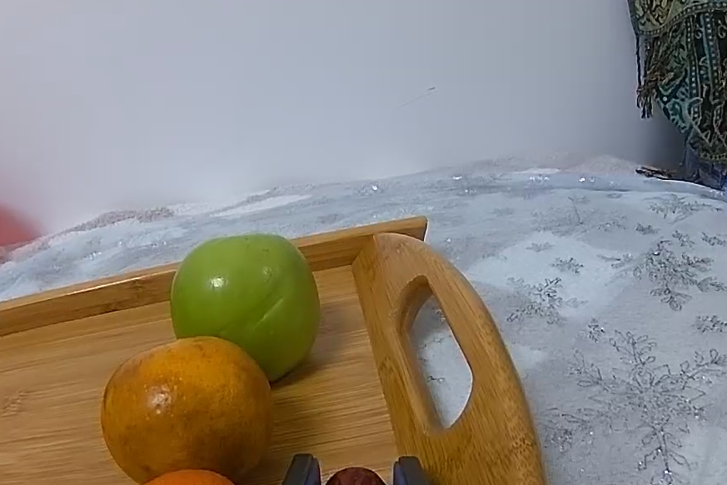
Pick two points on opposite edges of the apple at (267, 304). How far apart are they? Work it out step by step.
Actual size ≈ 5.8 cm
Opposite edges: (179, 264), (318, 327)
Size in the image = √((318 − 179)² + (327 − 264)²) = 153 px
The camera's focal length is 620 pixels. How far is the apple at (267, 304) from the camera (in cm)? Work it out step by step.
Depth = focal length × actual size / size in the image = 620 × 5.8 / 153 = 23.5 cm
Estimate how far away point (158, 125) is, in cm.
60.5
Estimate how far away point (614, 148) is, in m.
0.642
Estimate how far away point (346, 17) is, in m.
0.569
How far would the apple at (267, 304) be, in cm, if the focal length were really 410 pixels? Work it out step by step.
Depth = focal length × actual size / size in the image = 410 × 5.8 / 153 = 15.5 cm
